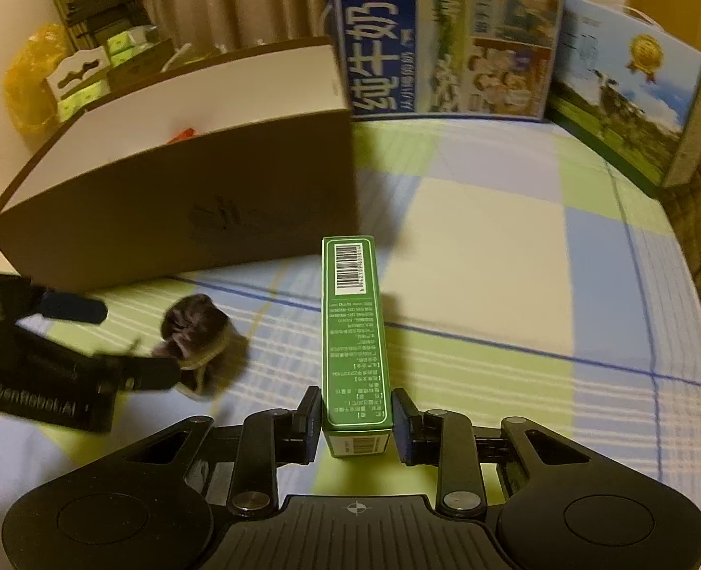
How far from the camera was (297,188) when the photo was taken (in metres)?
0.233

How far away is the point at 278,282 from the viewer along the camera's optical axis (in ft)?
0.886

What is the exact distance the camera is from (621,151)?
33.3cm

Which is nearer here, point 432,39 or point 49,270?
point 49,270

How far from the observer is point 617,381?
0.634ft

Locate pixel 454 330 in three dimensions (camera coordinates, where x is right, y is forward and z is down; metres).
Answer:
(0.069, 0.232, 0.030)

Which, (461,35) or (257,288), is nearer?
(257,288)

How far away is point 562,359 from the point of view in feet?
0.690

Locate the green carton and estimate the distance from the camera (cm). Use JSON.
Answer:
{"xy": [353, 334], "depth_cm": 15.0}

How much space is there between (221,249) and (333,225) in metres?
0.089

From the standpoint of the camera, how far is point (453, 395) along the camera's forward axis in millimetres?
204

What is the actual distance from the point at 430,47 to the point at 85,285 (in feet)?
1.463

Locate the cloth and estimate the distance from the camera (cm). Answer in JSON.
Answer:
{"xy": [501, 208], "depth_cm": 30.7}

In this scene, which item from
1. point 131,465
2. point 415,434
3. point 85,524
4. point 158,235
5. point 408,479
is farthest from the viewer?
point 158,235

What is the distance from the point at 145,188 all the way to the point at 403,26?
0.321 m

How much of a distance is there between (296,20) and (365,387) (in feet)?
5.144

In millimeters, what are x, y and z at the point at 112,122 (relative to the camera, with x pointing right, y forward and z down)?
(-321, 375, -227)

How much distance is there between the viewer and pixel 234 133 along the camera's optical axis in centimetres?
19.4

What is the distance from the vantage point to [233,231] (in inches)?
10.04
